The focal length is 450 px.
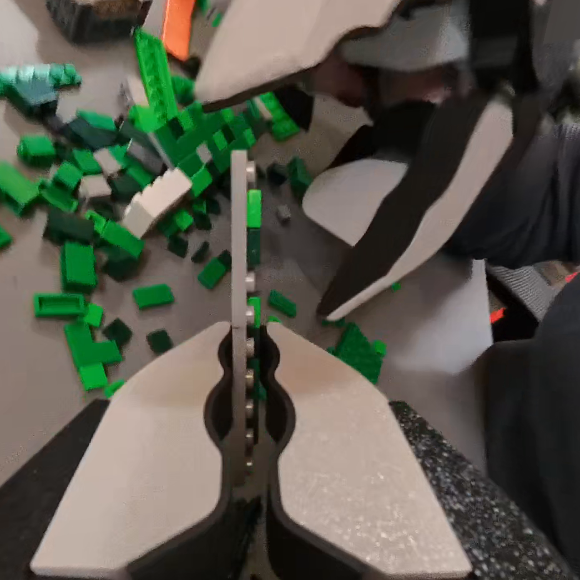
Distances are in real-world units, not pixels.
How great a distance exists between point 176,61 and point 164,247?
0.13m

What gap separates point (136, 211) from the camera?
0.18m

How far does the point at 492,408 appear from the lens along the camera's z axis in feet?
1.05

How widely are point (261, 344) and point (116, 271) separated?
7.8 centimetres

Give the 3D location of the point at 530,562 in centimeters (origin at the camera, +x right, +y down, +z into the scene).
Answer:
(3.5, 4.0, 6.3)

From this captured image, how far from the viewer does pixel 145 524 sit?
63 mm

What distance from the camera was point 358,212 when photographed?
0.578 ft

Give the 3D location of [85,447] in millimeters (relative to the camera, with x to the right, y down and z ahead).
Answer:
(-38, 30, 77)

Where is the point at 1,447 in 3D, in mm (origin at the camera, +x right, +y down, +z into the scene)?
(-84, 46, 117)

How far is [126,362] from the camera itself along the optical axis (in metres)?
0.16

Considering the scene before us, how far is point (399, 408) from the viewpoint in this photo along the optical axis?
9.4cm

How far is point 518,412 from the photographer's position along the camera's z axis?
29.5 centimetres

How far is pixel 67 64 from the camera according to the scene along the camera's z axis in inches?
8.33

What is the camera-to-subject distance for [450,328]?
34.9 cm
